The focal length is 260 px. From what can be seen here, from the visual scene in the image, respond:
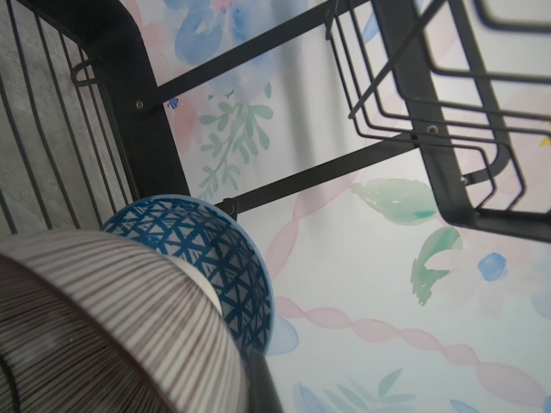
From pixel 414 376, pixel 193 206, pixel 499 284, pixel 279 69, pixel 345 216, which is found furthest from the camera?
pixel 414 376

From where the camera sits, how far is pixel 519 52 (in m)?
0.277

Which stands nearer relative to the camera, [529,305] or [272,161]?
[272,161]

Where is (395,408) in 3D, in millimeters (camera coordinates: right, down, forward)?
(151, 245, 359)

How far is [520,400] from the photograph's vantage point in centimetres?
35.7

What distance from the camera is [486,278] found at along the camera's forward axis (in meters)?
0.324

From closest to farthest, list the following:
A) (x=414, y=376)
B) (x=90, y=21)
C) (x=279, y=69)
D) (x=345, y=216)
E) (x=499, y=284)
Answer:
(x=90, y=21), (x=279, y=69), (x=345, y=216), (x=499, y=284), (x=414, y=376)

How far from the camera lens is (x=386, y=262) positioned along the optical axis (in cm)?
31.7

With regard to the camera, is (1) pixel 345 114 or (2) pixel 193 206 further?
(1) pixel 345 114

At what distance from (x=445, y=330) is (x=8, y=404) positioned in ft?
1.292

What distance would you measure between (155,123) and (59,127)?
0.068 m

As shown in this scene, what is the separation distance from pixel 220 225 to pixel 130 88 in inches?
5.82

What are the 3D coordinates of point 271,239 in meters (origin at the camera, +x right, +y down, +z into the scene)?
(-0.007, 0.036, 0.307)

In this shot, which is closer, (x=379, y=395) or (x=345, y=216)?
(x=345, y=216)

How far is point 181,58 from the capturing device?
261 mm

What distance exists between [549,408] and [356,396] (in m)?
0.215

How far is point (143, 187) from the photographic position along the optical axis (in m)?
0.213

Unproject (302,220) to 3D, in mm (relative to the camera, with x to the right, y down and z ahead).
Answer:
(27, 15, 303)

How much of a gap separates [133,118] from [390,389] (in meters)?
0.414

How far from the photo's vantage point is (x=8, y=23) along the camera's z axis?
5.92 inches

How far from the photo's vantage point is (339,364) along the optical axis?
34.4 cm

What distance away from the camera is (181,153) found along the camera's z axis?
280mm

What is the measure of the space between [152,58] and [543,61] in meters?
0.362
